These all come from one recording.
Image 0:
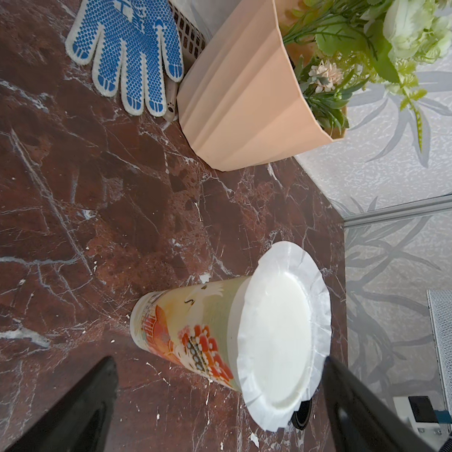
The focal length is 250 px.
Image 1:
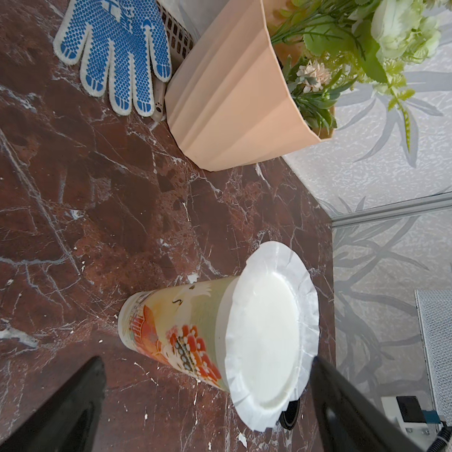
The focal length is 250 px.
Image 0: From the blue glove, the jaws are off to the right as seen in the photo.
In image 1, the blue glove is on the left.
